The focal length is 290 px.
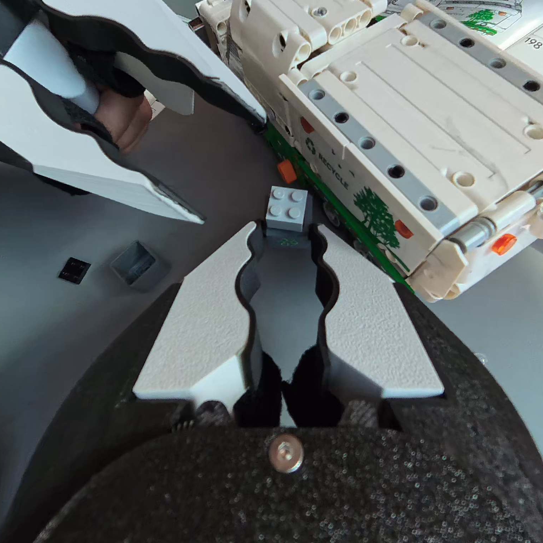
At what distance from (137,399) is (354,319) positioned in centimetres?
5.6

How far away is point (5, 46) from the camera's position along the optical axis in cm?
12.5

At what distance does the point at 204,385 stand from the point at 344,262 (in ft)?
0.203

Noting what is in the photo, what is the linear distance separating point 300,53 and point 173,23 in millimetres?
52

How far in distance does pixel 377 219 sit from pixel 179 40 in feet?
0.356

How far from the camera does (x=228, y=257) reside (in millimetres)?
108

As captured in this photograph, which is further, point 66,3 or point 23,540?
point 66,3

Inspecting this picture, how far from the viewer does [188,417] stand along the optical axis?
0.066 m

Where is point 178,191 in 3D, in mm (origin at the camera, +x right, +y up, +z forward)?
(-71, 62, 223)

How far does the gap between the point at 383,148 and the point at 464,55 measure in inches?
2.26

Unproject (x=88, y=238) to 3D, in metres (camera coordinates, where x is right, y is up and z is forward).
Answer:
(-0.136, 0.025, 0.224)

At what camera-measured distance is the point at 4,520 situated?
0.175 m

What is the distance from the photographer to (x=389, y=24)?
0.120 metres

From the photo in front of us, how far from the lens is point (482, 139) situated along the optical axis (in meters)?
0.095

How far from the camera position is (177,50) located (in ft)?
0.365

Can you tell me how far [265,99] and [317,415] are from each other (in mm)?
180

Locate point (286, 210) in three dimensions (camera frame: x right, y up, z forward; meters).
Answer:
(0.007, 0.027, 0.123)

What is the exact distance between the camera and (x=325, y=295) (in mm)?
106

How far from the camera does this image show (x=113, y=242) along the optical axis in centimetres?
21.9
